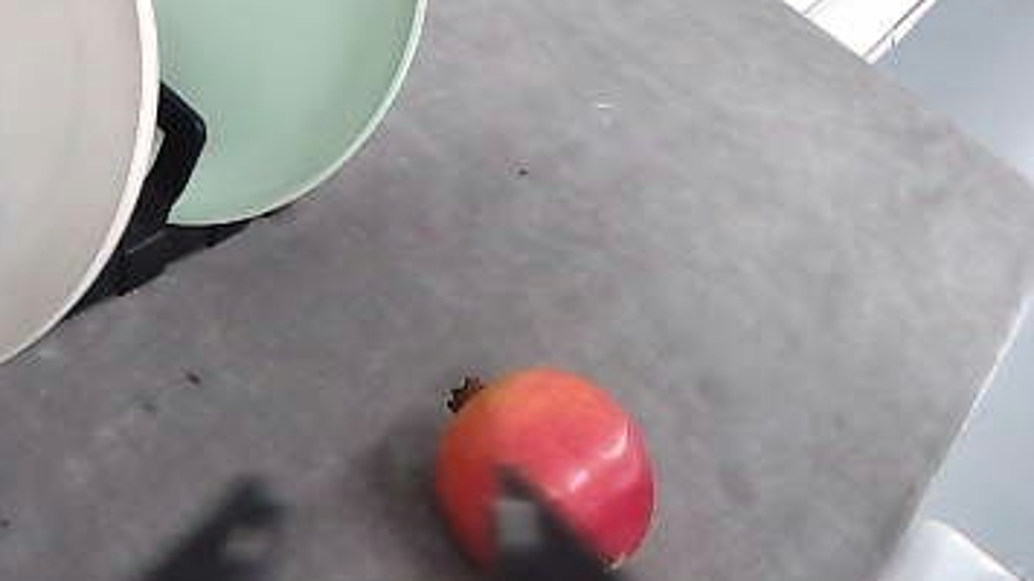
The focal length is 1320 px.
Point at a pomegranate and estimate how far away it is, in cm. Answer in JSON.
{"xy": [538, 422], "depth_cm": 47.4}
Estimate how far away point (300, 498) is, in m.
0.498
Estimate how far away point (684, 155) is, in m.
0.773
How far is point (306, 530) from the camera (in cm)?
48.8
